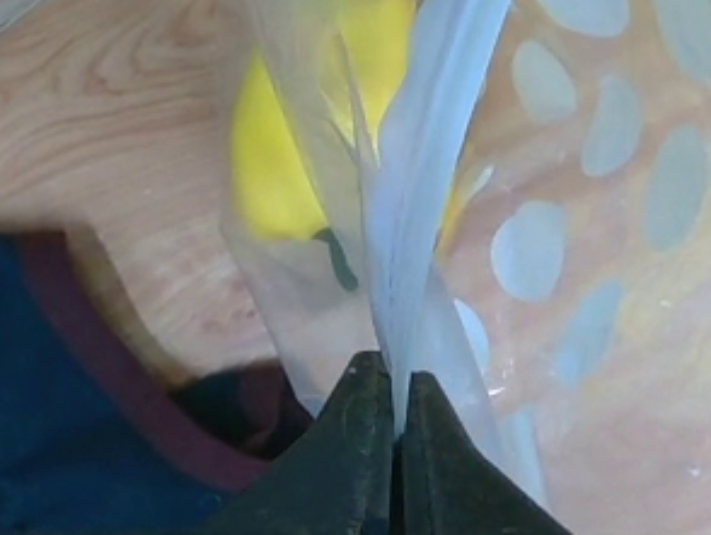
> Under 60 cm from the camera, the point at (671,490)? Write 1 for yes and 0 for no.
1
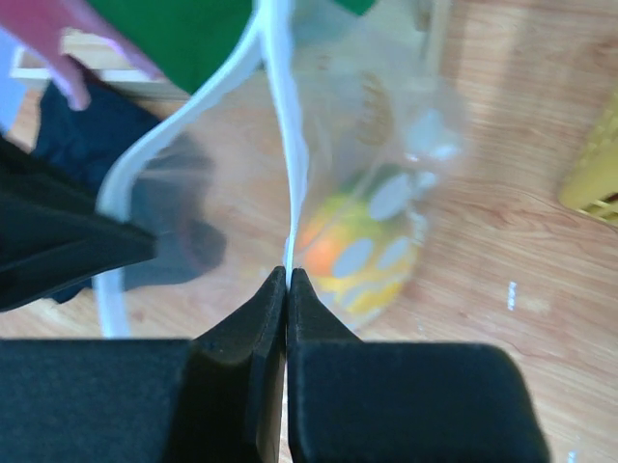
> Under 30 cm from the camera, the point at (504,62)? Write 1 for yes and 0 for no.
0
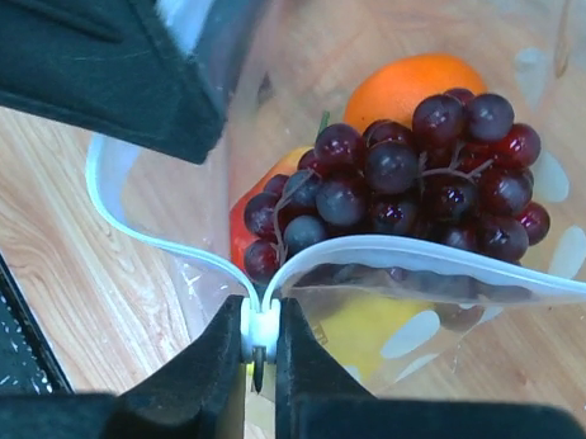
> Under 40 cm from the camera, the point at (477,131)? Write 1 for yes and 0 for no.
1
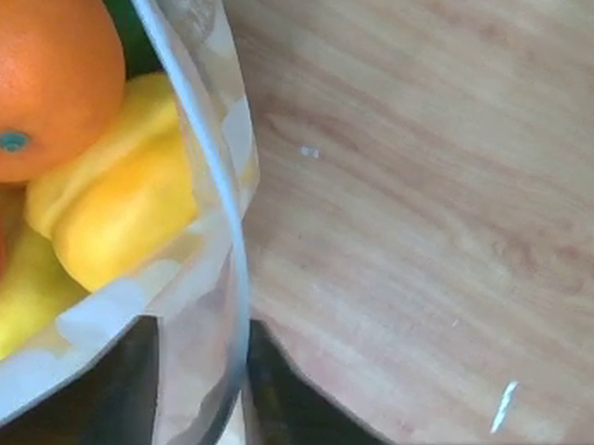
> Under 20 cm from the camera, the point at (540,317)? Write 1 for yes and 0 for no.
0
